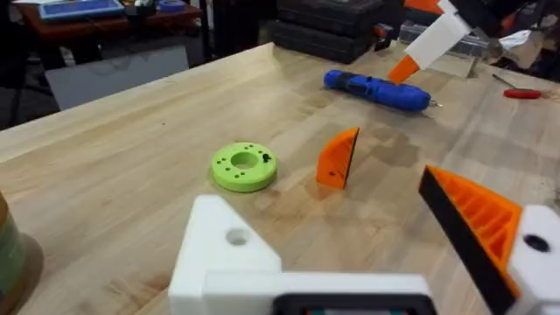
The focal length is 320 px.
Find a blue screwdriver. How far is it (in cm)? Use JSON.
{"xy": [376, 87], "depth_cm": 60.7}
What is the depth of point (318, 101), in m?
0.627
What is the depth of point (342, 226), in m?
0.377
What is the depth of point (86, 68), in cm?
138.2
